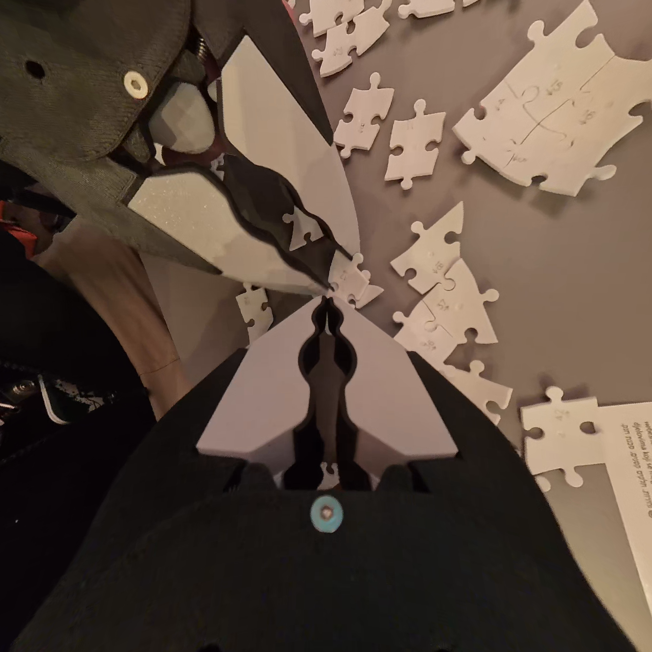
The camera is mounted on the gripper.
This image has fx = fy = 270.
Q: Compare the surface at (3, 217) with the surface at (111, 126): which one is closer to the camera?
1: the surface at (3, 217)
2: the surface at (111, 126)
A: 2: the surface at (111, 126)
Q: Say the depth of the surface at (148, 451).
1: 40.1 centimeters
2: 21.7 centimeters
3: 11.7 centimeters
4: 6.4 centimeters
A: 4: 6.4 centimeters
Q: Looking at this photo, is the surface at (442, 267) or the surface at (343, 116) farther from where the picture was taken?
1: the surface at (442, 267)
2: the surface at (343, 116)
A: 2: the surface at (343, 116)
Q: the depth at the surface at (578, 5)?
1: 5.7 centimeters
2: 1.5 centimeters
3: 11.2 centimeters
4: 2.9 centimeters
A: 3: 11.2 centimeters
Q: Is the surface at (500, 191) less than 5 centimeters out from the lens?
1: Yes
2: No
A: 2: No
